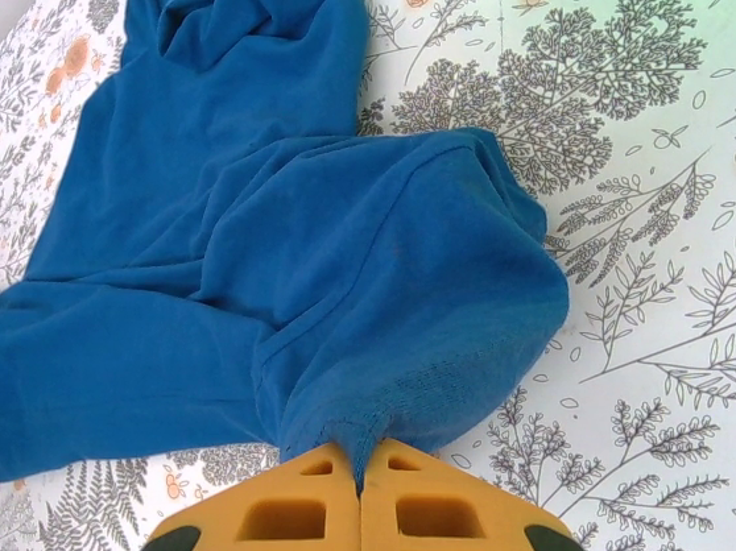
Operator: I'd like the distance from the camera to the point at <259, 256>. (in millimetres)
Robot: About 282 mm.
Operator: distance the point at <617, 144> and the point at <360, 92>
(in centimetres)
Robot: About 14.5 cm.
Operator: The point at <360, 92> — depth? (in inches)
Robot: About 11.9 in.
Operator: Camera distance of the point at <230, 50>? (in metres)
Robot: About 0.333 m.
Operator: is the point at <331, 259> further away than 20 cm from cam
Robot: Yes.
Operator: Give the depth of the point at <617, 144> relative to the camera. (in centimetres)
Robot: About 22.5 cm.
